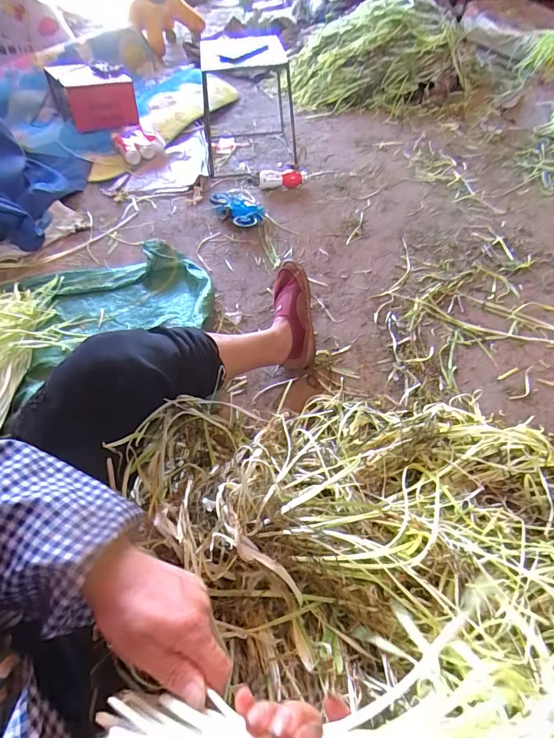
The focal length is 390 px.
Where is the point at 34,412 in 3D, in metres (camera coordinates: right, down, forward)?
(-0.276, 0.049, 0.444)

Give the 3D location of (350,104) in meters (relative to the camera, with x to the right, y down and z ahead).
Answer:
(0.340, -1.226, 1.812)

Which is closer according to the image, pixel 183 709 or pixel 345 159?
pixel 183 709

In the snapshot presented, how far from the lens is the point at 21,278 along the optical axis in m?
1.028

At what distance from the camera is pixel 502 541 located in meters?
0.575

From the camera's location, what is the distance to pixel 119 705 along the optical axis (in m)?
0.253

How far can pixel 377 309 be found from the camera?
0.939 meters

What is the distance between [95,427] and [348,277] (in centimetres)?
74.3

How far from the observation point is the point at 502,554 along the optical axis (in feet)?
1.843

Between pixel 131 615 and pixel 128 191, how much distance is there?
1370 millimetres

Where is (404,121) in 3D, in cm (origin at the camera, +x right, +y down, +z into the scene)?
(57.4, -111.5, 175.7)

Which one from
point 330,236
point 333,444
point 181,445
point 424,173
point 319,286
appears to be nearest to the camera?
point 181,445

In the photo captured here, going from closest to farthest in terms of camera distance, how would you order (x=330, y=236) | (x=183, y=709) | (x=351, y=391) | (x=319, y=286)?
(x=183, y=709) → (x=351, y=391) → (x=319, y=286) → (x=330, y=236)

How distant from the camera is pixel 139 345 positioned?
1.695 ft

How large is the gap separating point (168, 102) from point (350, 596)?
1962mm

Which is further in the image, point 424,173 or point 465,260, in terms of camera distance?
point 424,173

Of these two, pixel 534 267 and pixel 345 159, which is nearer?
pixel 534 267

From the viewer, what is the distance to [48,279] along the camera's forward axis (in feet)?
3.320

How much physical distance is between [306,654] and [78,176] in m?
1.521

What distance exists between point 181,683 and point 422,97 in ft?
7.557

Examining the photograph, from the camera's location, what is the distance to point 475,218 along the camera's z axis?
121.4 centimetres

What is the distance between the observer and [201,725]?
24.4cm

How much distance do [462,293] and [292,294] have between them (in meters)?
0.462
